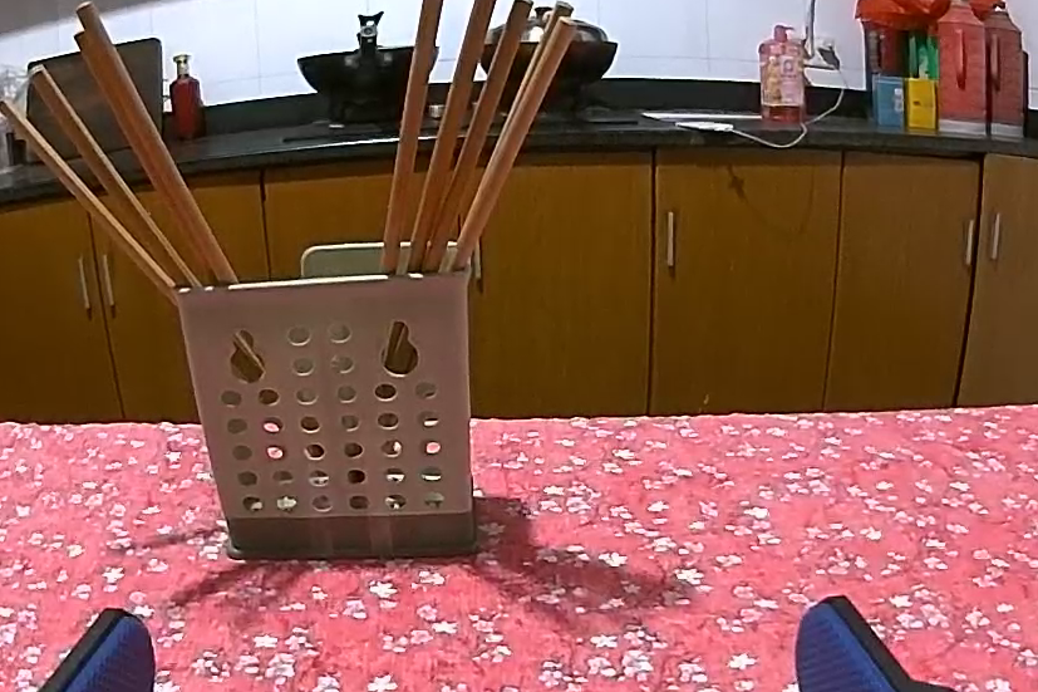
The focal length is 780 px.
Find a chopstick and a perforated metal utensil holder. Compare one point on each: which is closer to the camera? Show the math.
Chopstick: pixel (98, 50), depth ≈ 25.1 cm
Perforated metal utensil holder: pixel (342, 452), depth ≈ 36.0 cm
Comparison: 25.1 < 36.0
Closer to the camera: chopstick
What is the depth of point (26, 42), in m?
1.79
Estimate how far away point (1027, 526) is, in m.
0.36
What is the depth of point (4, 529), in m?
0.40
